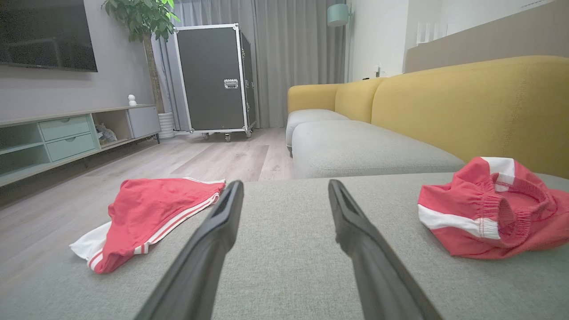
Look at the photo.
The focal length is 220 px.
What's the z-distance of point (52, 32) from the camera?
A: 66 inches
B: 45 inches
A
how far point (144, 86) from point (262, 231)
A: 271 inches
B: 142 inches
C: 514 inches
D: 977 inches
B
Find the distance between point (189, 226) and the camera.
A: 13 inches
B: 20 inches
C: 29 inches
A
